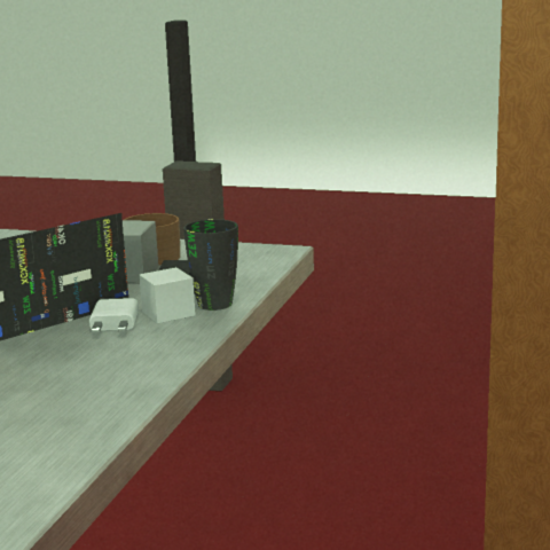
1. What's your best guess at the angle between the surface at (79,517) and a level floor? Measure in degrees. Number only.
90
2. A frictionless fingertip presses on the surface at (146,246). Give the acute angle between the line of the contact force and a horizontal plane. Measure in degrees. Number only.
1
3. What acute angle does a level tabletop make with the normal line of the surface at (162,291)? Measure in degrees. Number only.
0
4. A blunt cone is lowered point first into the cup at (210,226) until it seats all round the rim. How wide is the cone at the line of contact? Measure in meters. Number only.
0.05
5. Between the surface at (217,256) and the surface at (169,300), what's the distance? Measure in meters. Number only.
0.06
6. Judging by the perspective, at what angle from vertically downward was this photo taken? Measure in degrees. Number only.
72
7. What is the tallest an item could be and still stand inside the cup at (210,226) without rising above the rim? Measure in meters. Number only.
0.07
